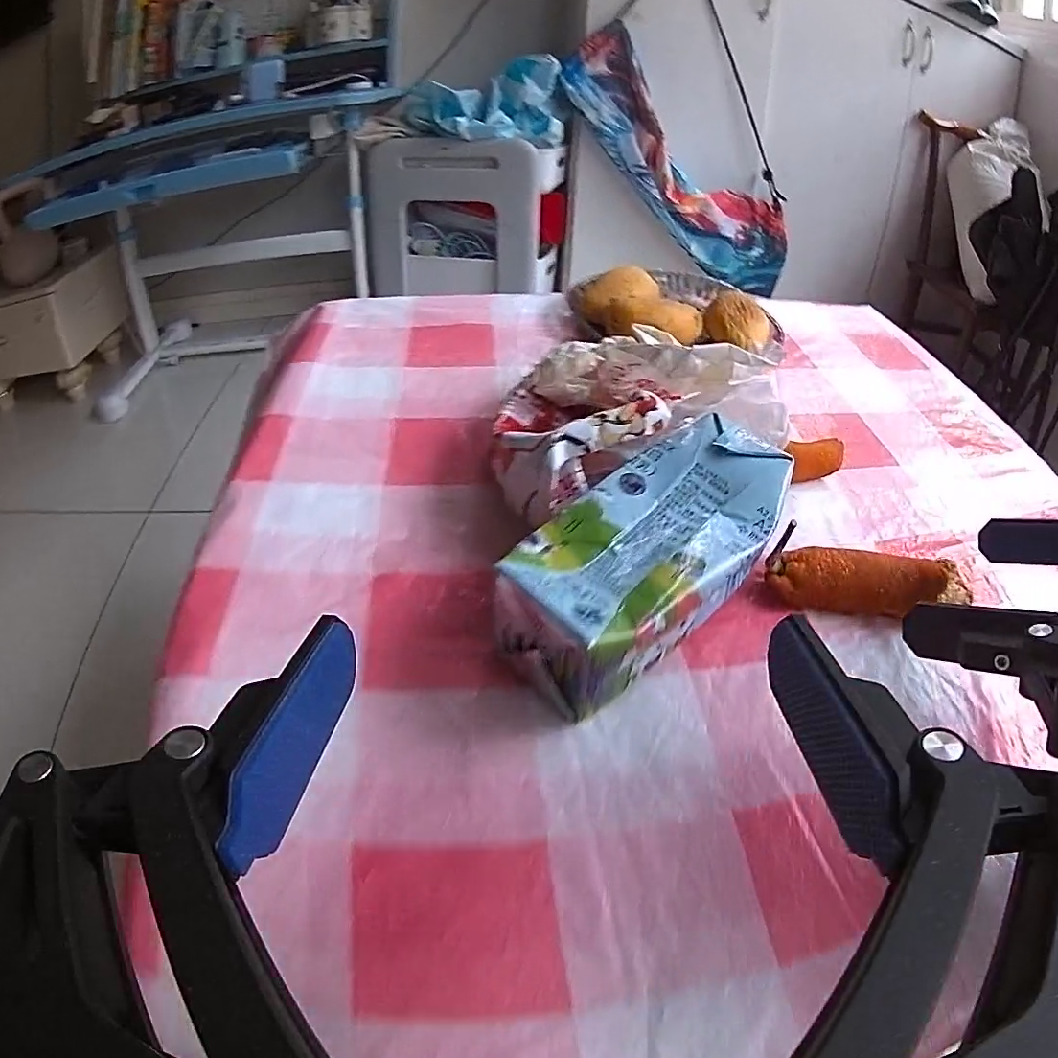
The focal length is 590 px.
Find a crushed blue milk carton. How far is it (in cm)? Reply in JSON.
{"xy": [617, 579], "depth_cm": 18.3}
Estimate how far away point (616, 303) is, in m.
0.365
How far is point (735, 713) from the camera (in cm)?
18.1
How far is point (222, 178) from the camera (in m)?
0.719
